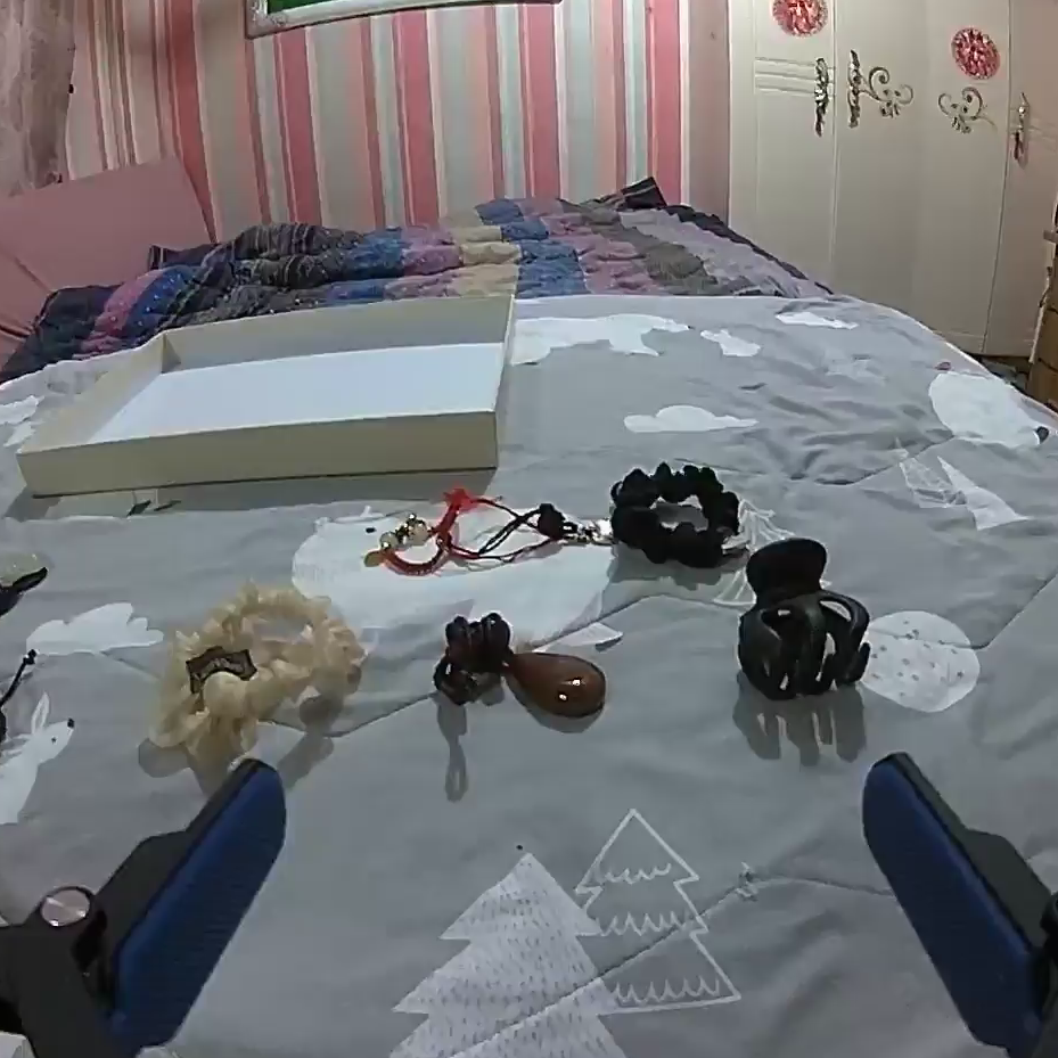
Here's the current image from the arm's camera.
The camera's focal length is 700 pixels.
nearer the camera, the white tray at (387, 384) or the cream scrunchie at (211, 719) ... the cream scrunchie
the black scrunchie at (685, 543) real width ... 6.1 cm
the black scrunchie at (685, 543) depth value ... 30.3 cm
